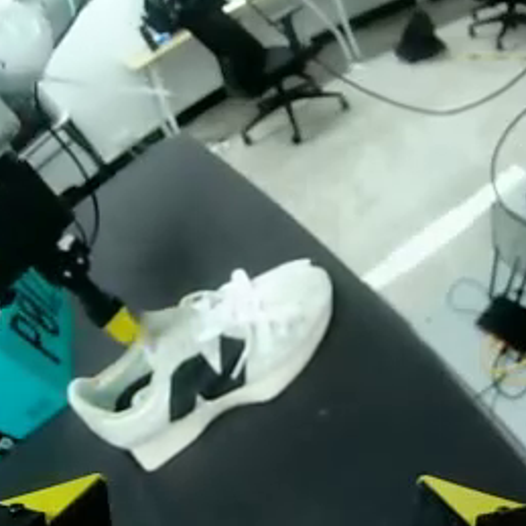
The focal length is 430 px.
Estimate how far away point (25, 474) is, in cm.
52.3
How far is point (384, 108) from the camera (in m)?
2.114
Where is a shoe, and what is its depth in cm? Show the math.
Position in the image: (214, 354)
Opposite edges: (91, 427), (330, 284)
Apparent size = sqrt((330 - 91)**2 + (427 - 284)**2) = 279 px
Actual size ~ 27.4 cm
Depth = focal length * actual size / apparent size = 430 * 27.4 / 279 = 42.2 cm
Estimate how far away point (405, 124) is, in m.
1.938
